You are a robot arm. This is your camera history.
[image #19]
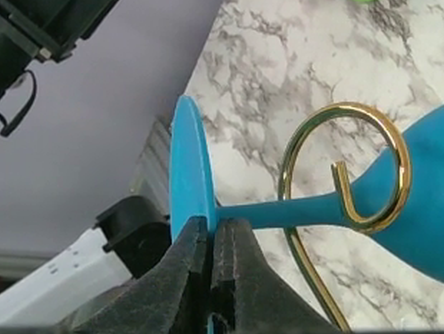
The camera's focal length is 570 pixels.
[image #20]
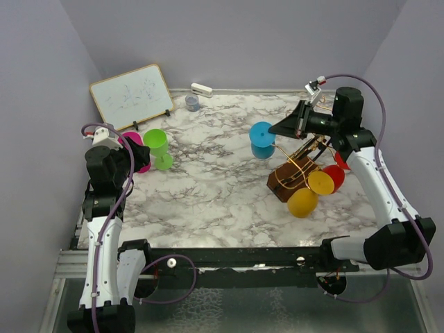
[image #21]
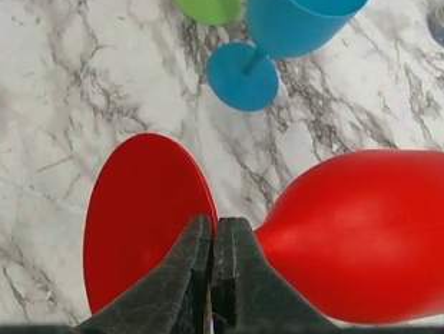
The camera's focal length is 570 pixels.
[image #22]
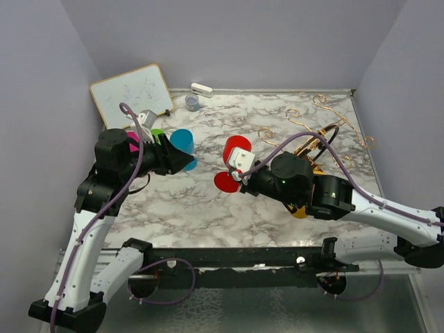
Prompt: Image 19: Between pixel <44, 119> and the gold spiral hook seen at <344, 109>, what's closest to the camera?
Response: The gold spiral hook seen at <344, 109>.

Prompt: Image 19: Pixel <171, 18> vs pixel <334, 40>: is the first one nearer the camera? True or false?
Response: False.

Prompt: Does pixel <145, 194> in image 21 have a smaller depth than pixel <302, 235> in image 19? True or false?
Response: True.

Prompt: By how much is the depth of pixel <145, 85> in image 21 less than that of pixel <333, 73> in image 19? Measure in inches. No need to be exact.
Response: 3 in.

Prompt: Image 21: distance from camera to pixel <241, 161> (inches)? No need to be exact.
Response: 21 in.

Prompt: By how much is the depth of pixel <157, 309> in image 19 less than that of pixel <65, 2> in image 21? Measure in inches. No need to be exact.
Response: 17 in.

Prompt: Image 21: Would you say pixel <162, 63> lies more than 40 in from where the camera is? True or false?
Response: False.

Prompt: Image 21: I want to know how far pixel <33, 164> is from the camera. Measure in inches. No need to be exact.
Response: 18 in.

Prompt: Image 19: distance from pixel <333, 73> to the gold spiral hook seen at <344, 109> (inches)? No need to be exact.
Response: 17 in.

